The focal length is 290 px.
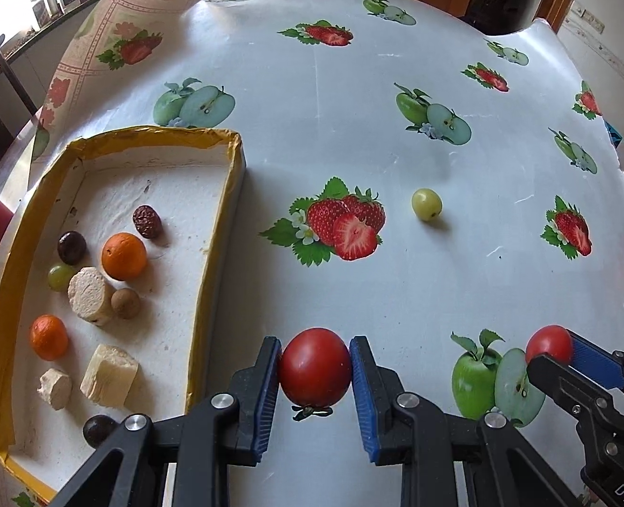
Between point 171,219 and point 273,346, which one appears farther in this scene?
point 171,219

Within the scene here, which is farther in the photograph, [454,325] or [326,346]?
[454,325]

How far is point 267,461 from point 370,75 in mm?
364

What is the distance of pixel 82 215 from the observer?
0.210 metres

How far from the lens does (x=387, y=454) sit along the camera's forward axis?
6.2 cm

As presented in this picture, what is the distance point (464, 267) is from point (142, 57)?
0.436 metres

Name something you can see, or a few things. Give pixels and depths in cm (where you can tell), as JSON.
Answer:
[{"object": "yellow-green grape", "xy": [426, 204], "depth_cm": 21.1}, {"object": "yellow-rimmed white tray", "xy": [214, 224]}, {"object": "red tomato", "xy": [315, 366], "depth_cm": 10.1}]

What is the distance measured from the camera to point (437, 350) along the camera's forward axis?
17.5 cm

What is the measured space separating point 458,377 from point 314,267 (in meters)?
0.126

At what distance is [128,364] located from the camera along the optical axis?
14.8 cm

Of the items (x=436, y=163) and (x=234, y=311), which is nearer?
(x=234, y=311)

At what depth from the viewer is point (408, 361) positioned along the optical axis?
172 mm

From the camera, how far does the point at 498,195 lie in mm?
238

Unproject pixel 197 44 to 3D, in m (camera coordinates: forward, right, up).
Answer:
(0.275, -0.142, 0.264)

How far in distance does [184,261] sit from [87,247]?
0.339 feet

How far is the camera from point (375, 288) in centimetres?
19.7

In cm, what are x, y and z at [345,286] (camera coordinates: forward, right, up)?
(19.7, 2.2, -2.2)

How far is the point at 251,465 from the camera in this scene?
0.207 ft
